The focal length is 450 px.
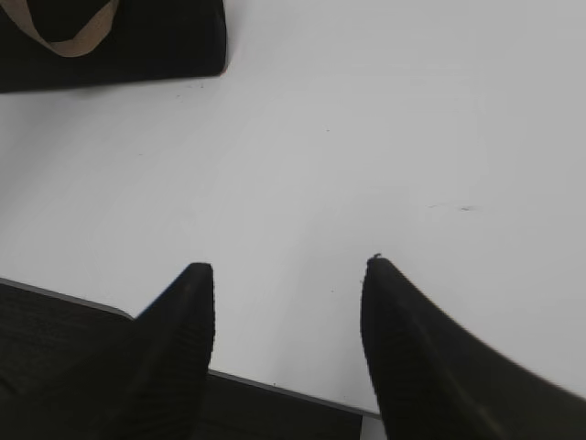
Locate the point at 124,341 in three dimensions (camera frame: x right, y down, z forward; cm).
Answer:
(-3.0, 2.4, 8.0)

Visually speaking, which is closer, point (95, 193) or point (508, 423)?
point (508, 423)

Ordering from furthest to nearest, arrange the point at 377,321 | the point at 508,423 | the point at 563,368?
1. the point at 563,368
2. the point at 377,321
3. the point at 508,423

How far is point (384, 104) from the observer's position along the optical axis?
387mm

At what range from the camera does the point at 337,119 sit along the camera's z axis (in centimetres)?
38.1

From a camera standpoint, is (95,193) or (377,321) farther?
(95,193)

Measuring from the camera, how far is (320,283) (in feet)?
1.056

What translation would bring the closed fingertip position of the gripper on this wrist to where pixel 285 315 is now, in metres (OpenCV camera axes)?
(-0.006, 0.052, 0.189)

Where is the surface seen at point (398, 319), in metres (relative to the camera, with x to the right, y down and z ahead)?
(0.021, 0.023, 0.090)

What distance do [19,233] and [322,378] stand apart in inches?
9.68

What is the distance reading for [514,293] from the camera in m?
0.321

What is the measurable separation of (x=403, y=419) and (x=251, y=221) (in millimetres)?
262

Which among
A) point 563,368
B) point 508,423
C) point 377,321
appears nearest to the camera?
point 508,423

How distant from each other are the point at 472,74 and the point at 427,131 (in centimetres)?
7.3

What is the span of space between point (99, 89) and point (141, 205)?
0.122m

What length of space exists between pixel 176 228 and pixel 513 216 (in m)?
0.262

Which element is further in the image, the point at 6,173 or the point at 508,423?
the point at 6,173

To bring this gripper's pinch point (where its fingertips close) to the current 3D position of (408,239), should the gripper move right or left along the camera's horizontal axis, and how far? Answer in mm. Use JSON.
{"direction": "right", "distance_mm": 87}

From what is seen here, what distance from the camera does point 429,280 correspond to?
1.066 feet

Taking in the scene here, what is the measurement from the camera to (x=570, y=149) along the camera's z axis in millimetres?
378

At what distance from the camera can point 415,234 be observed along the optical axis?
0.343 meters

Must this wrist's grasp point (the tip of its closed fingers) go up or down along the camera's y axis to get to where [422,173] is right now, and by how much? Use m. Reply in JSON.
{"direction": "up", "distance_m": 0.050}

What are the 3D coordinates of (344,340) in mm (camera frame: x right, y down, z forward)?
(33, 92, 302)

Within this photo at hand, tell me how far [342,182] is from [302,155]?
4.1 centimetres

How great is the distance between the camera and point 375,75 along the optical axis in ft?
1.311

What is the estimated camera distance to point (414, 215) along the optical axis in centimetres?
35.1

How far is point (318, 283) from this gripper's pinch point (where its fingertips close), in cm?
20.4
